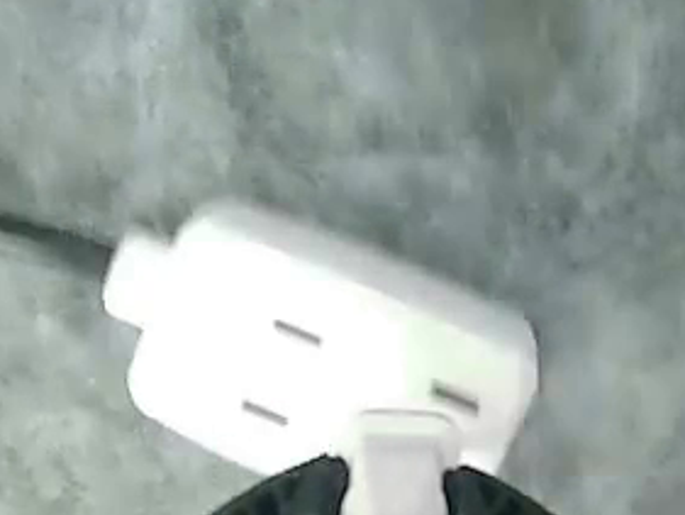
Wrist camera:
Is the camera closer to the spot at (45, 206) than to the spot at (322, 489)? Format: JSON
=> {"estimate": false}
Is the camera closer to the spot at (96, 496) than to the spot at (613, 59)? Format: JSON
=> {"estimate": false}
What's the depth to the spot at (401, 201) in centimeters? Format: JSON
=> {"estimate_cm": 15.5}
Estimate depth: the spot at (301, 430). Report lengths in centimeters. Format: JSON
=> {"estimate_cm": 15.6}
